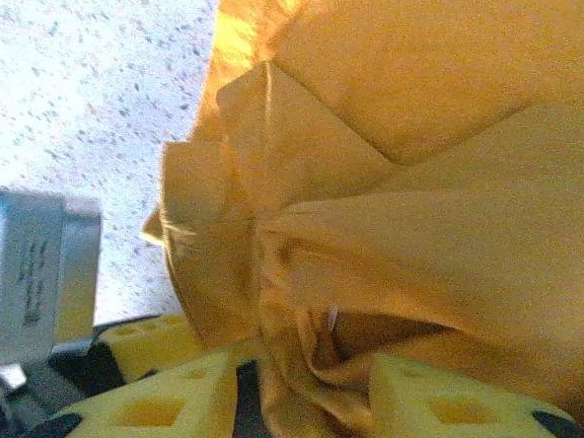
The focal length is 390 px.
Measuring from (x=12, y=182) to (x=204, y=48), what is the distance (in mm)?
147

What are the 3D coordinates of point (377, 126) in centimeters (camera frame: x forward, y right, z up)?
(15.2, 3.4, 3.6)

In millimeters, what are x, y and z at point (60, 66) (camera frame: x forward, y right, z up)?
(206, -122, 81)

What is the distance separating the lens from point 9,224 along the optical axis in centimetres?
8.8

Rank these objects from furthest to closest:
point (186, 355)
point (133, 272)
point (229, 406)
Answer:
point (133, 272)
point (186, 355)
point (229, 406)

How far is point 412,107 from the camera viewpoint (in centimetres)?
14.9

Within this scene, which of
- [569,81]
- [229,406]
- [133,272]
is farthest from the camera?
[133,272]

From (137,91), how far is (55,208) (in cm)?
11.6

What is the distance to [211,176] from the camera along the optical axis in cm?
15.8

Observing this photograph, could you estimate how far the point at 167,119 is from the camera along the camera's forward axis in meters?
0.192

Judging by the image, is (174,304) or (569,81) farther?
(174,304)

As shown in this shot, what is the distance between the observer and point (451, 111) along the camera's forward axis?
0.146 m

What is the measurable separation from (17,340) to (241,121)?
0.101 metres

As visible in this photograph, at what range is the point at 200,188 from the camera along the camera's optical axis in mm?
157

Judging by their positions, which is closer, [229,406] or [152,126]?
[229,406]

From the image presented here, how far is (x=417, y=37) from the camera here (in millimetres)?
144

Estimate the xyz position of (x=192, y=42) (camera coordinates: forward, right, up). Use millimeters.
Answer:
(182, -46, 82)

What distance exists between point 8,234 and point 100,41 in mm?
146

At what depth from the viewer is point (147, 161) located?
0.200 meters

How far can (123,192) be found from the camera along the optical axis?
20.7cm

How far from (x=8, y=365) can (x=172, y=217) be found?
0.252 ft

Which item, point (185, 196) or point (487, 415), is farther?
point (185, 196)

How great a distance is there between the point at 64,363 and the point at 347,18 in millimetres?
165
